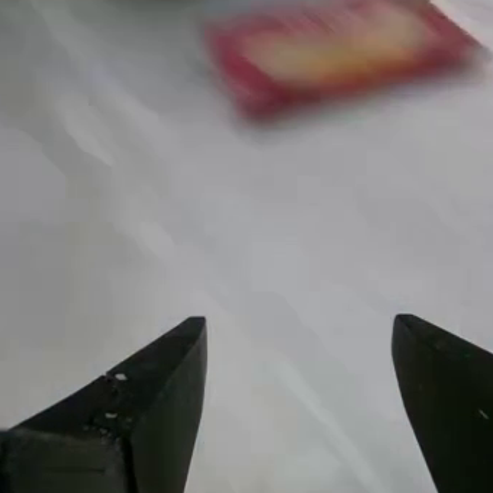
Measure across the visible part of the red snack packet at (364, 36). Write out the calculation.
Actual size ≈ 15.2 cm
Opposite edges: (223, 73), (445, 16)
Size in pixels = √((445 - 223)² + (73 - 16)²) = 229 px
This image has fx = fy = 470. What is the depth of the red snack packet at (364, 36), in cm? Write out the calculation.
Depth = focal length × actual size / size in pixels = 470 × 15.2 / 229 = 31.2 cm
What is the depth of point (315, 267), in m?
0.22
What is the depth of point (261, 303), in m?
0.21
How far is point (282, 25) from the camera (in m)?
0.33
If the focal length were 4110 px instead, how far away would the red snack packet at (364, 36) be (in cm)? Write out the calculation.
Depth = focal length × actual size / size in pixels = 4110 × 15.2 / 229 = 272.8 cm
